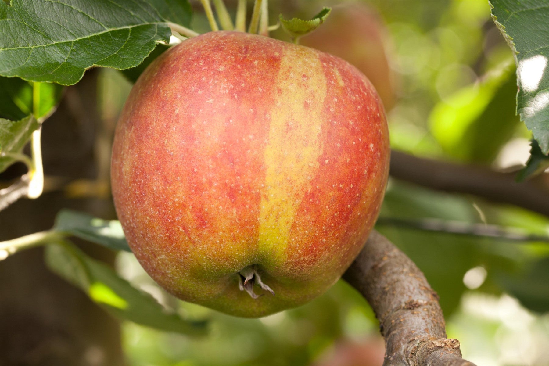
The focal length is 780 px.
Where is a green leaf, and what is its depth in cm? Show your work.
Position in the image: (115, 291)
Edge pixels: (45, 250), (200, 335)
Span in pixels = √((200 - 45)² + (335 - 250)²) = 177 px
Real span ≈ 5.9 cm
Distance from the camera = focal length · real span / span in pixels = 780 · 5.9 / 177 = 26.0 cm
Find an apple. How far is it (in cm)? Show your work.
Position in the image: (249, 172)
Edge pixels: (190, 301), (302, 46)
Span in pixels = √((302 - 190)² + (301 - 46)²) = 279 px
Real span ≈ 7.1 cm
Distance from the camera = focal length · real span / span in pixels = 780 · 7.1 / 279 = 19.8 cm
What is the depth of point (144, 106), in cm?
20.6
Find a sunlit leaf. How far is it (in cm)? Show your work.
Position in the image: (92, 229)
Edge pixels: (56, 217), (127, 243)
Span in pixels = √((127 - 56)² + (243 - 217)²) = 76 px
Real span ≈ 2.4 cm
Distance from the camera = focal length · real span / span in pixels = 780 · 2.4 / 76 = 24.6 cm
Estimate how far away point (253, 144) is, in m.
0.194
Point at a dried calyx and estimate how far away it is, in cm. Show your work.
Position in the image: (251, 281)
Edge pixels: (241, 270), (273, 295)
Span in pixels = √((273 - 241)² + (295 - 270)²) = 41 px
Real span ≈ 1.1 cm
Distance from the camera = focal length · real span / span in pixels = 780 · 1.1 / 41 = 20.9 cm
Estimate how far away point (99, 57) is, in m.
0.207
